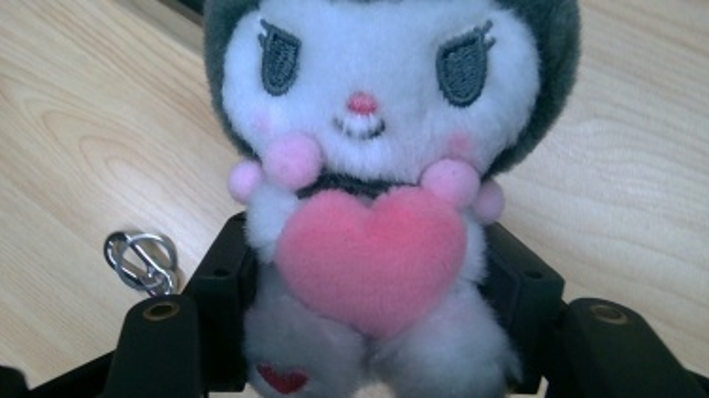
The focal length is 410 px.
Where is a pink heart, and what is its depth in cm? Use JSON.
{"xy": [368, 259], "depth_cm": 5.6}
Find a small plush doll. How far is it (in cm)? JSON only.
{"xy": [389, 99], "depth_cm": 5.9}
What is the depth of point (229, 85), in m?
0.065
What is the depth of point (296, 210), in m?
0.062
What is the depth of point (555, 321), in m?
0.071
